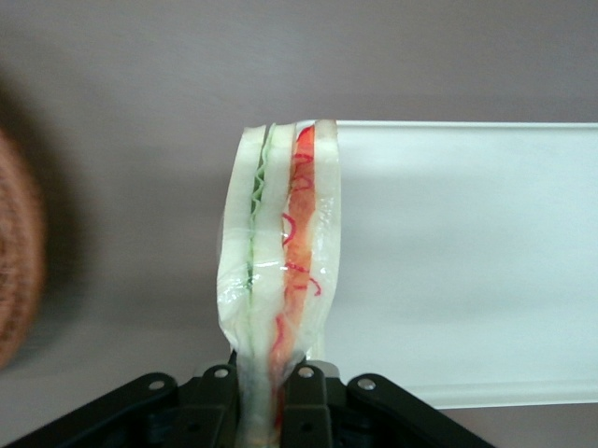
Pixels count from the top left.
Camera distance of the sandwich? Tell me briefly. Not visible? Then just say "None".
That's 14.2cm.
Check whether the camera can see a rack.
nope
